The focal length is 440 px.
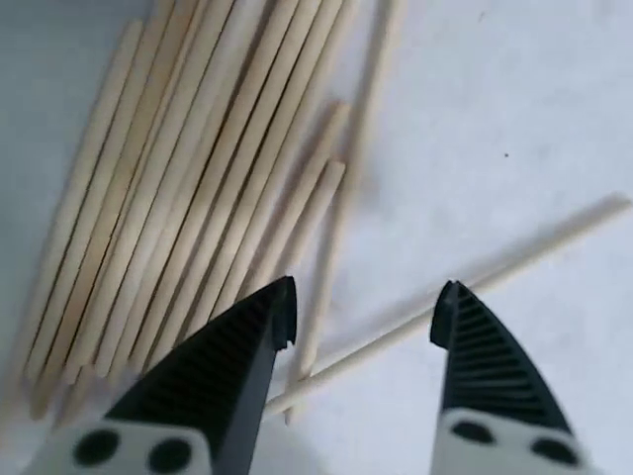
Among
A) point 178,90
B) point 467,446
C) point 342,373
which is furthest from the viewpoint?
point 342,373

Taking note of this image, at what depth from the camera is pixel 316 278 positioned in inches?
6.10

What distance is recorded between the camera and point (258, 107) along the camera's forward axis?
5.22 inches

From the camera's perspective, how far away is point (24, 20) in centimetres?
12.6

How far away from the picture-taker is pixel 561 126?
5.28 inches

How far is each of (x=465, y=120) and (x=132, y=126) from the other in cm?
10.0

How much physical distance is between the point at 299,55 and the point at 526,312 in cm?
11.5

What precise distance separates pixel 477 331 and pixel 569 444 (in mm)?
34

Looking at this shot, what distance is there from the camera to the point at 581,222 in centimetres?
14.5

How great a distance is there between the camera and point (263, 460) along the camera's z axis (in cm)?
18.6

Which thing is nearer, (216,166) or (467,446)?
(467,446)

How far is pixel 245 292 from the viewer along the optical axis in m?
0.157

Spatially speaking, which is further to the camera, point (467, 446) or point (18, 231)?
point (18, 231)

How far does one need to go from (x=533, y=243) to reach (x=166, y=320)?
0.431ft

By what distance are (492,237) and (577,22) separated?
66 millimetres

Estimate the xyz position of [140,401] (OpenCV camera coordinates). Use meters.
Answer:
(-0.035, 0.031, 0.086)

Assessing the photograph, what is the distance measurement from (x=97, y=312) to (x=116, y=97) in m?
0.073

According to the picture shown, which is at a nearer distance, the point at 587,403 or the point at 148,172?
the point at 148,172

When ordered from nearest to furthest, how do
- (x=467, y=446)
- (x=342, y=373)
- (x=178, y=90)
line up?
(x=467, y=446), (x=178, y=90), (x=342, y=373)

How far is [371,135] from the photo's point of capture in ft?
0.447

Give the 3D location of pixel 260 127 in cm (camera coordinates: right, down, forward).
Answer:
(-2.0, -3.3, 13.5)

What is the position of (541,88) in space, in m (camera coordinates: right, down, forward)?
(0.063, -0.043, 0.130)

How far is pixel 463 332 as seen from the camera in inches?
4.07
